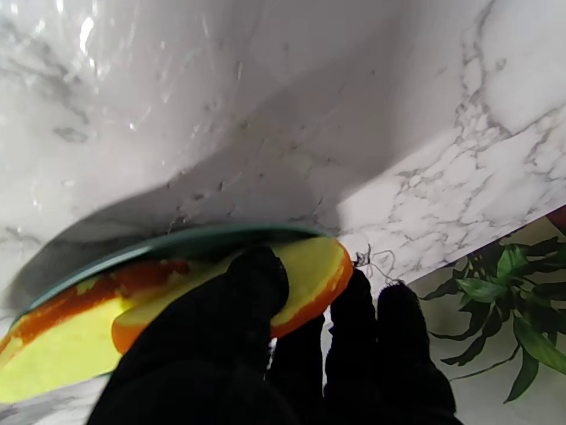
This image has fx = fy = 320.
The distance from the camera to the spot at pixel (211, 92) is 9.8 cm.
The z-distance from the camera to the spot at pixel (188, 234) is 13.7 cm.
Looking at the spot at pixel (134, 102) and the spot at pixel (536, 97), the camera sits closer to the spot at pixel (134, 102).
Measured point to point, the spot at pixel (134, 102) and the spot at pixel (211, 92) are 2.2 cm apart.
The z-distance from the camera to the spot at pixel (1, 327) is 15.7 cm.
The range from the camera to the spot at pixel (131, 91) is 8.9 cm.
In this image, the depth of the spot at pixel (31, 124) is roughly 8.6 cm.
